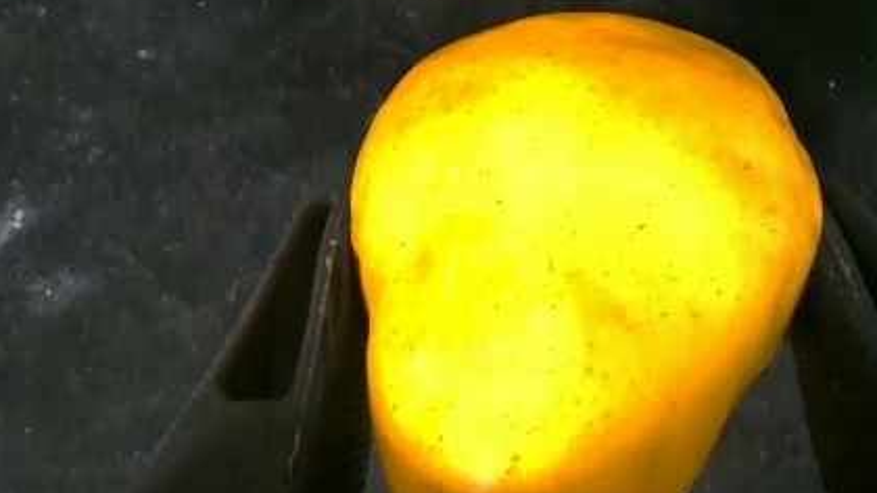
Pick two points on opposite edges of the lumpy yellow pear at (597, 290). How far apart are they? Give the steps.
Actual span ≈ 5.5 cm
Edge pixels: (368, 304), (804, 278)
Span in pixels = √((804 − 368)² + (304 − 278)²) = 437 px
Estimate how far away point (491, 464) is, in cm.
6.3
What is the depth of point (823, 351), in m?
0.092
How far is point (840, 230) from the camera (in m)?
0.097
